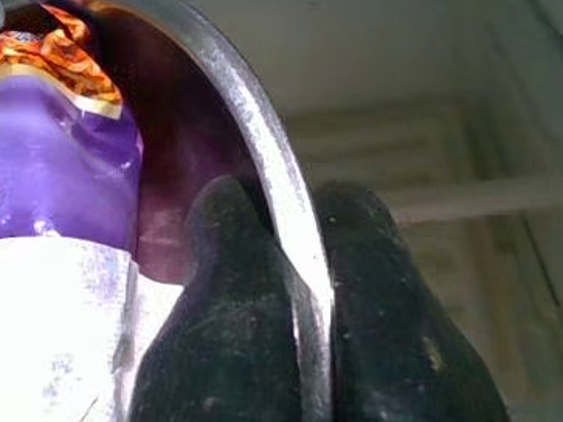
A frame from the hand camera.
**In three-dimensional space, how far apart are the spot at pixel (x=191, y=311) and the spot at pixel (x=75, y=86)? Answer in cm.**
About 6.7 cm.

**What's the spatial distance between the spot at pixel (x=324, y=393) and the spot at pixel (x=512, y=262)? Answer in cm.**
About 35.9 cm.

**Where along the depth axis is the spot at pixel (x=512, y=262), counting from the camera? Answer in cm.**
About 39.8 cm.

